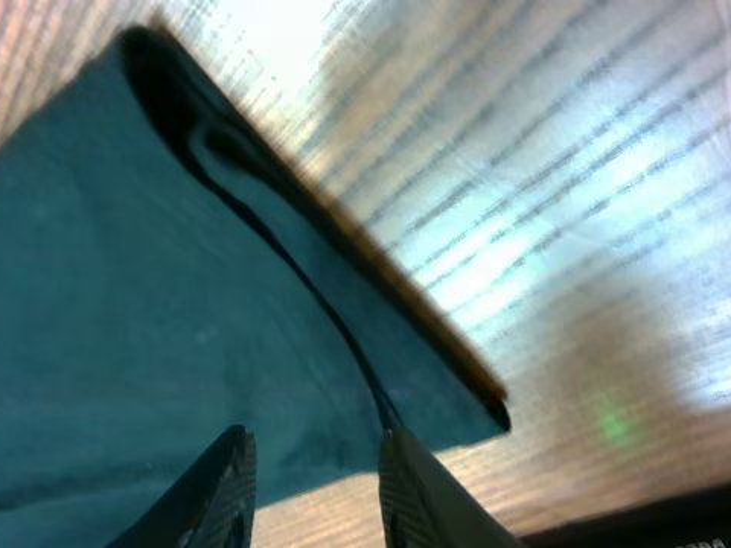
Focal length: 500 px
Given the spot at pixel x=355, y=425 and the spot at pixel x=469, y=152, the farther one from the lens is the spot at pixel x=355, y=425.
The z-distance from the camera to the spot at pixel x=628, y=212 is 13.5 cm.
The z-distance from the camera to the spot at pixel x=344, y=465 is 21.2 cm.
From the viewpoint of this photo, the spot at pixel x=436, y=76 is 11.8 cm away.
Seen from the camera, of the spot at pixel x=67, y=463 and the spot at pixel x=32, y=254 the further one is the spot at pixel x=67, y=463.
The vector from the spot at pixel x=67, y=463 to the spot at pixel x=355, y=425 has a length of 15.3 cm.
